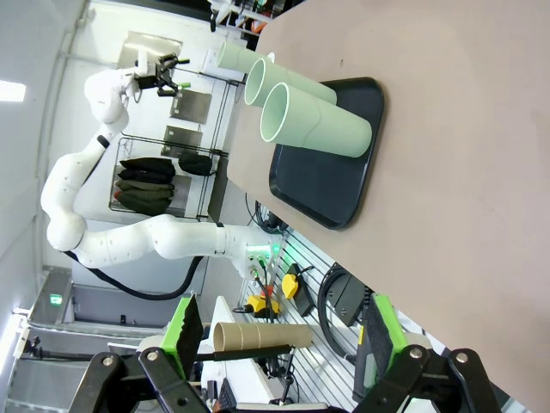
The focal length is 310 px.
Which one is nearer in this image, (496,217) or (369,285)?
(496,217)

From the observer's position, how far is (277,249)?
3.269ft

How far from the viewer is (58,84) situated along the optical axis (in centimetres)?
322.0

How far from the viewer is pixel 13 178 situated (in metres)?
2.622

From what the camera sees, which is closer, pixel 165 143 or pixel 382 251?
pixel 382 251

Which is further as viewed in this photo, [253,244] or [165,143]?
[165,143]

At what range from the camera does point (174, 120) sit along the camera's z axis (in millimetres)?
4016

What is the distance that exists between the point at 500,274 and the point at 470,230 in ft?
0.206

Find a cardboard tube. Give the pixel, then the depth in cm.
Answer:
(262,335), 71.4 cm

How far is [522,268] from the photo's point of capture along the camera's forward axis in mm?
238

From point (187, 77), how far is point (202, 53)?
399mm

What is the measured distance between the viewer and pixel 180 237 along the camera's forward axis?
0.884 m

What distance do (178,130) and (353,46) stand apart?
393.1cm

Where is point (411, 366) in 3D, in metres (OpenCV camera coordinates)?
(0.044, 0.049, 0.086)

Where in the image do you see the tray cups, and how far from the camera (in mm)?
[313, 121], 407 mm

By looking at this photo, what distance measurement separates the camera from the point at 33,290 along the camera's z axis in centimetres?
353.9

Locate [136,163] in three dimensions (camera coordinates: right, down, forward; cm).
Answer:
(-179.7, -68.0, 371.7)

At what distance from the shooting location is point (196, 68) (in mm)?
3895

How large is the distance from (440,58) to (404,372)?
0.417m
